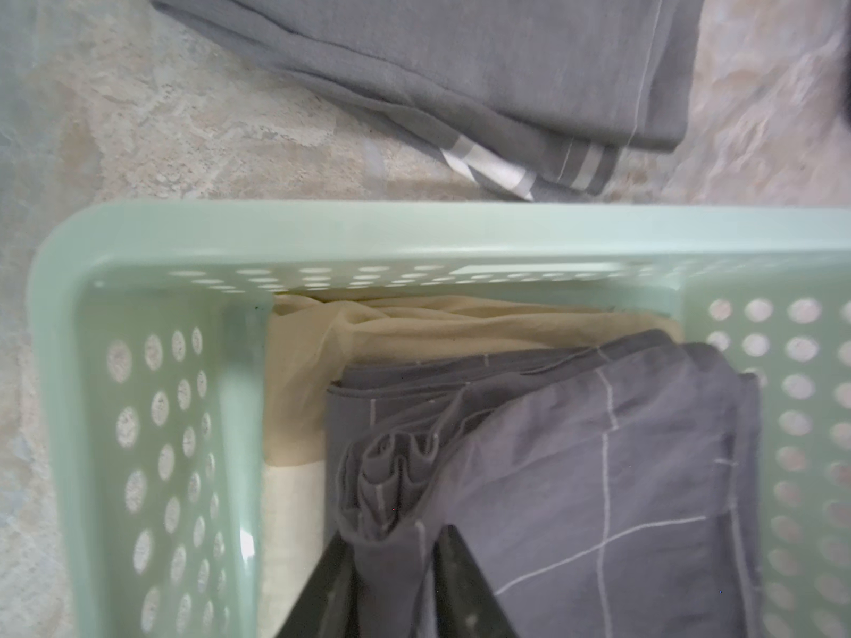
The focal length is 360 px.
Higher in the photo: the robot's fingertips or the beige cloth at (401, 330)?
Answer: the beige cloth at (401, 330)
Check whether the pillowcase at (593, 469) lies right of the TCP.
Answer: yep
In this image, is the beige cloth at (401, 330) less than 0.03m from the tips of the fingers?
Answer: nope
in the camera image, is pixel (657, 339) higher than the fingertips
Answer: yep
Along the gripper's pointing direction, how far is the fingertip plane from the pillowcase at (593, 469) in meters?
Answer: 0.023
